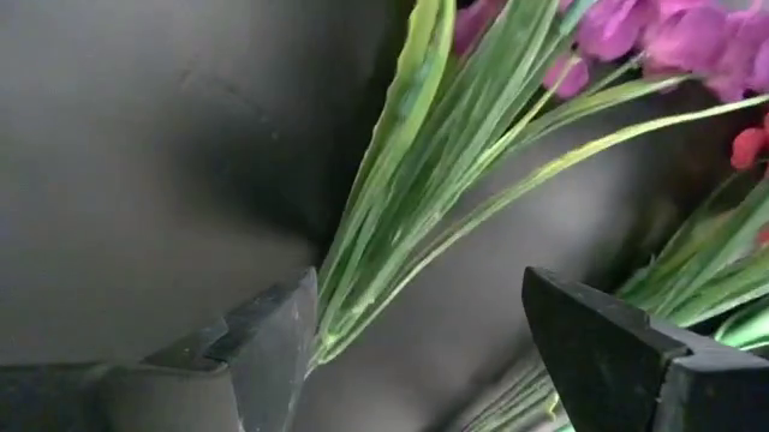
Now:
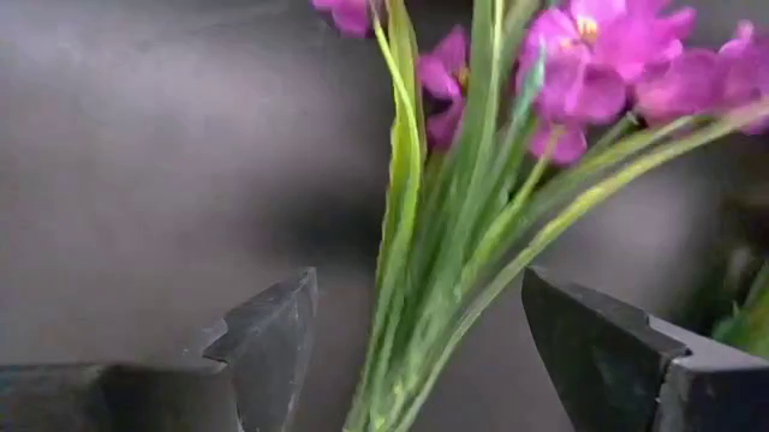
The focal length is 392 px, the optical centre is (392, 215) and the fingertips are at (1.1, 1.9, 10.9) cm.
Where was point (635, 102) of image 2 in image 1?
[641, 47]
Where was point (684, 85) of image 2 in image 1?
[691, 39]
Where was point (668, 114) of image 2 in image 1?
[664, 68]
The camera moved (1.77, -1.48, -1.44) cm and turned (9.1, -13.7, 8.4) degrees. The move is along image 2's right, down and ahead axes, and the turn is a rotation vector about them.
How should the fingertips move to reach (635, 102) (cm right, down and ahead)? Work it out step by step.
Same point in image 1: (641, 47)
Lens distortion: small
Corrected for the turn = (641, 47) rotated by (-9.1, 13.7, -8.4) degrees = (745, 46)
Parallax in x = 745 − 635 = 110 px
Pixels from centre = 745 − 392 = 353 px
Depth = (focal length × move right − pixels from centre × move ahead) ÷ parallax = (392 × 1.77 − 353 × (-1.44)) ÷ 110 = (693.84 − (-508.32)) ÷ 110 = 1202.16 ÷ 110 = 10.9 cm
Right of the camera = (x − centre x) × depth ÷ focal length = (635 − 392) × 10.9 ÷ 392 = 6.8 cm
Down from the camera = (y − centre y) × depth ÷ focal length = (102 − 215) × 10.9 ÷ 392 = -3.1 cm
Offset = (right, down, depth) − fingertips = (6.8, -3.1, 10.9) − (1.1, 1.9, 10.9) = (5.7, -5.0, 0.0) cm
Would the fingertips close on that exact spot? no
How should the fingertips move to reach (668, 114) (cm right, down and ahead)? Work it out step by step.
Same point in image 1: (664, 68)
Lens distortion: small
Corrected for the turn = (664, 68) rotated by (-9.1, 13.7, -8.4) degrees = (783, 61)
Parallax in x = 783 − 668 = 115 px
Pixels from centre = 783 − 392 = 391 px
Depth = (focal length × move right − pixels from centre × move ahead) ÷ parallax = (392 × 1.77 − 391 × (-1.44)) ÷ 115 = (693.84 − (-563.04)) ÷ 115 = 1256.88 ÷ 115 = 10.9 cm
Right of the camera ≈ 7.8 cm
Down from the camera ≈ -2.9 cm
Offset = (right, down, depth) − fingertips = (7.8, -2.9, 10.9) − (1.1, 1.9, 10.9) = (6.7, -4.8, 0.0) cm
Would the fingertips close on that exact spot? no
